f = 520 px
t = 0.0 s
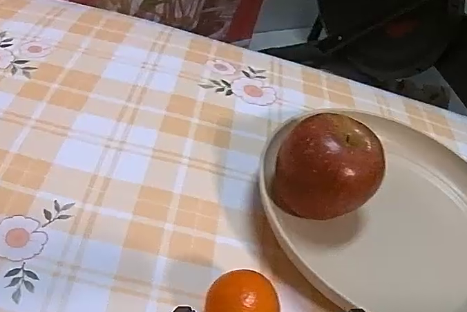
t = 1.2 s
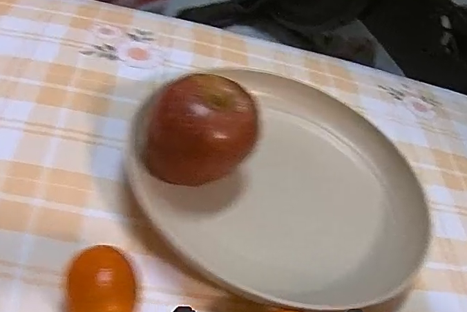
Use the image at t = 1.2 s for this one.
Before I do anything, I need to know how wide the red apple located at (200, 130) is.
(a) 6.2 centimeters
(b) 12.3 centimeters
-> (a) 6.2 centimeters
